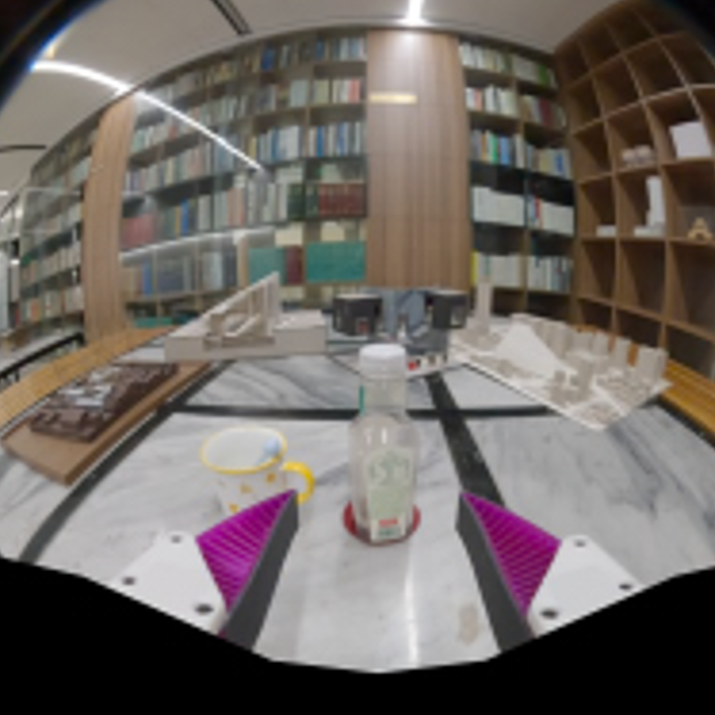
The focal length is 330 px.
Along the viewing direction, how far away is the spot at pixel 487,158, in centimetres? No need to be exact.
~207 centimetres
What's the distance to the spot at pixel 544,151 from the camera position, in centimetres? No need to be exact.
~202 centimetres
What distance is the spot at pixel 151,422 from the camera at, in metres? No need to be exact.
~0.59 metres
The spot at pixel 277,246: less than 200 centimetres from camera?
nope
